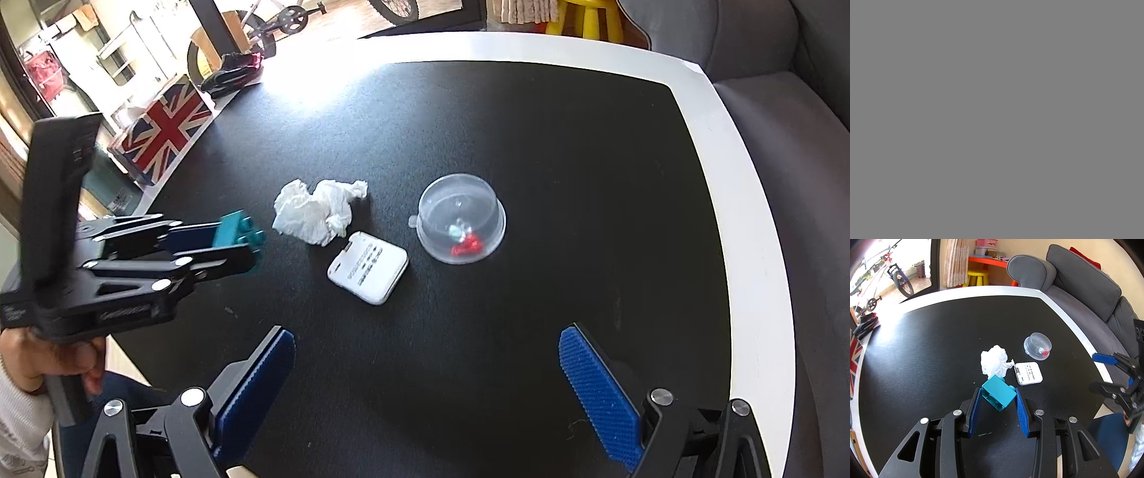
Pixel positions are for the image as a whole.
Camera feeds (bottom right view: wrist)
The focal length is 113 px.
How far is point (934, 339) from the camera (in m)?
0.196
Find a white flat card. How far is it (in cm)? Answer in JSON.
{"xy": [1029, 373], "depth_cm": 18.7}
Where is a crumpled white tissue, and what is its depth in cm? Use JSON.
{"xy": [994, 360], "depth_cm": 15.5}
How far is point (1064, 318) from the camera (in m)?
0.346
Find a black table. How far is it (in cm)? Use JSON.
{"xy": [923, 349], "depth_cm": 18.0}
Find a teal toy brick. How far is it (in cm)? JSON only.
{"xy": [998, 394], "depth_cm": 10.4}
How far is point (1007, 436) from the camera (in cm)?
13.7
